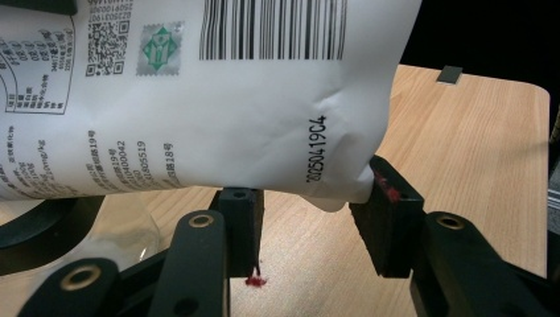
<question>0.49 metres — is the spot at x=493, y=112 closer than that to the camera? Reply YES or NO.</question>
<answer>YES</answer>
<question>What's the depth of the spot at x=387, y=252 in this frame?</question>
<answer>about 0.075 metres</answer>
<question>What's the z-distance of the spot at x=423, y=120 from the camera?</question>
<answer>about 0.275 metres</answer>
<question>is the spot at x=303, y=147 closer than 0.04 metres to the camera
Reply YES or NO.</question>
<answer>NO</answer>
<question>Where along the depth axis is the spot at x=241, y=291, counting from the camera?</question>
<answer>about 0.160 metres</answer>
